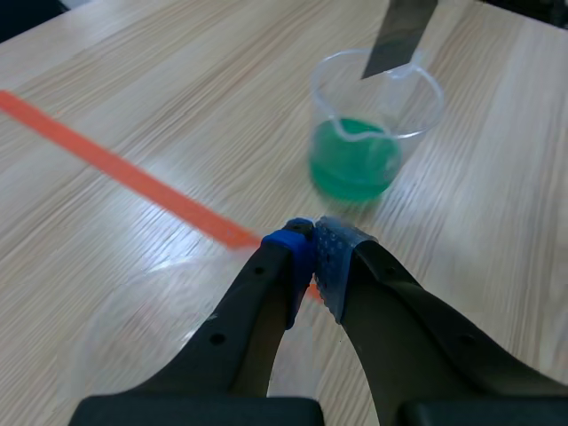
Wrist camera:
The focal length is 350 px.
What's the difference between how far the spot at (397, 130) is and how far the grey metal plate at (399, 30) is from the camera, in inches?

3.3

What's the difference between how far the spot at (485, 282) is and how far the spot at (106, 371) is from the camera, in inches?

1.9

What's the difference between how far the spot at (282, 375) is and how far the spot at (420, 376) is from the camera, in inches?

5.7

